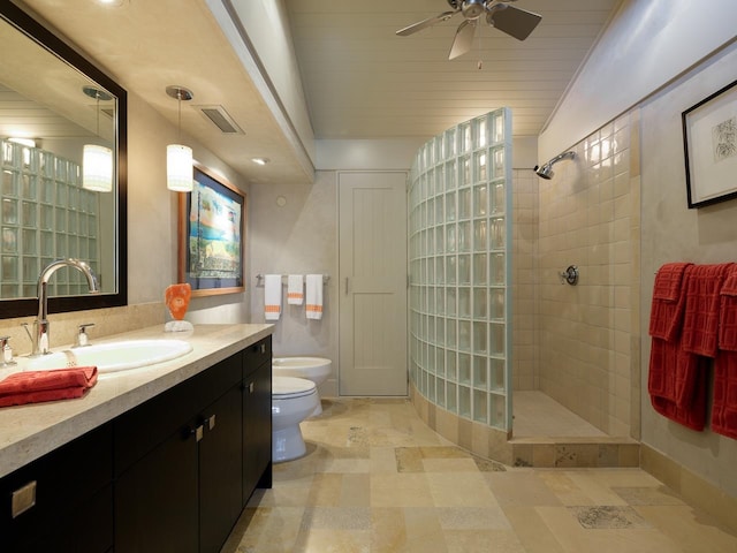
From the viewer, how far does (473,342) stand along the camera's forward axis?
2.21 m

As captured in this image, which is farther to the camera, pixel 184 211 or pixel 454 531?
pixel 184 211

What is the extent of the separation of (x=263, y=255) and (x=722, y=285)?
300 centimetres

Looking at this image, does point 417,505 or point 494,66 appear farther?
point 494,66

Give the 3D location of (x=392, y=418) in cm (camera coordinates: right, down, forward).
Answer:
(18, 106, 278)

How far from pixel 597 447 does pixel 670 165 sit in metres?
1.54

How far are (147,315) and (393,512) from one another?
1.43 m

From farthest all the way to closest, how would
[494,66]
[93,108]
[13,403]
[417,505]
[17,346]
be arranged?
[494,66]
[417,505]
[93,108]
[17,346]
[13,403]

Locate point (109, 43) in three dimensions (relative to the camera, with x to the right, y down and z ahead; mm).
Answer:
(-898, -810, 1295)

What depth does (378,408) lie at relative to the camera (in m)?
3.02

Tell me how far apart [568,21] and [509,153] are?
1.09 meters

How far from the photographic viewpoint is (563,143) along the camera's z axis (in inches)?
114

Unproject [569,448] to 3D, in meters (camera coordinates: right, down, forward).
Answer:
(1.11, 0.95, 2.07)

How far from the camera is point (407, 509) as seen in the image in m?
1.67

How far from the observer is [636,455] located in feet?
6.73

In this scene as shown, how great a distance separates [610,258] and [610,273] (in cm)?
9

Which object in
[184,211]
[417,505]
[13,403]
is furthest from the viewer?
[184,211]

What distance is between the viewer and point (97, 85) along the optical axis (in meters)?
1.40

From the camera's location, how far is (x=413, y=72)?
2686 millimetres

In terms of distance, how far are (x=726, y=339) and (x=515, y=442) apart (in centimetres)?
109

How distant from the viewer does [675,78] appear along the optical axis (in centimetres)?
182

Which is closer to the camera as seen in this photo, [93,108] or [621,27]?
[93,108]

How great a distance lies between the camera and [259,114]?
73.5 inches
